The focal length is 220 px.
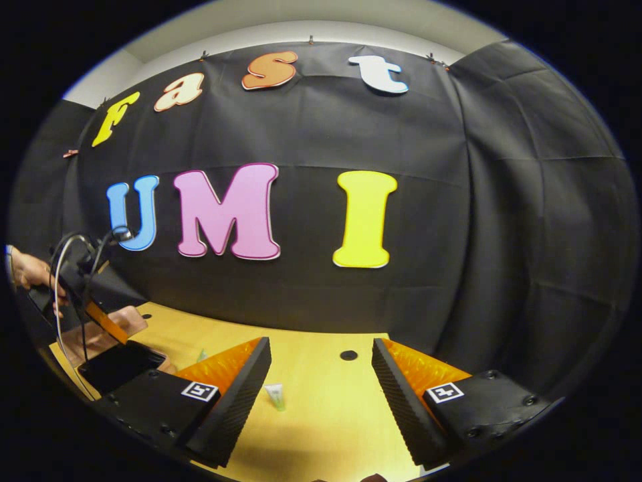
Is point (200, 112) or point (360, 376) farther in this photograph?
point (200, 112)

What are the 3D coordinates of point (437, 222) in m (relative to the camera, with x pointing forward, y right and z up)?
(0.583, 0.357, 0.066)

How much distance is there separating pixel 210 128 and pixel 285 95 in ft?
0.88

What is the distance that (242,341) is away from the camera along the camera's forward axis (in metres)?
0.61

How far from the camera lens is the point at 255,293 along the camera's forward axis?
65.2 cm

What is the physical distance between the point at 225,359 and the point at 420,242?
61.8 centimetres

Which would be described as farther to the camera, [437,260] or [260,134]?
[437,260]

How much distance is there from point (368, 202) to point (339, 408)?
601 mm

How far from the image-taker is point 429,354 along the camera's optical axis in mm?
704

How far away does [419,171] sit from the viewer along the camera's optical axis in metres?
0.55

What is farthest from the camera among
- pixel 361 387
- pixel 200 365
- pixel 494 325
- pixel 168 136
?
pixel 168 136

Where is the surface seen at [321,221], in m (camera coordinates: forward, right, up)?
(0.584, 0.001, 0.061)

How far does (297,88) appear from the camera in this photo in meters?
0.51

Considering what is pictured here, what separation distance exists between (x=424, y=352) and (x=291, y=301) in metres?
0.62

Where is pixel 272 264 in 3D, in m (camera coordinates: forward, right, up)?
(0.615, -0.143, -0.077)

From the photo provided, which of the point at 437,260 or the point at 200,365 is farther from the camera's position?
the point at 437,260

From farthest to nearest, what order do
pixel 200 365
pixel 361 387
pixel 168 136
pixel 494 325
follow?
1. pixel 168 136
2. pixel 494 325
3. pixel 361 387
4. pixel 200 365

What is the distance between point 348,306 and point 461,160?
0.67 m

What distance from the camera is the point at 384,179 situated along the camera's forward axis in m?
0.56

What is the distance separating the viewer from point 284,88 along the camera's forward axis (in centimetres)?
50.9

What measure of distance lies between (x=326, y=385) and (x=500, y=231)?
703mm

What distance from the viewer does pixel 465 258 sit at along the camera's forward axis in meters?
0.60

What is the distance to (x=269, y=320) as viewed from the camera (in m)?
0.70
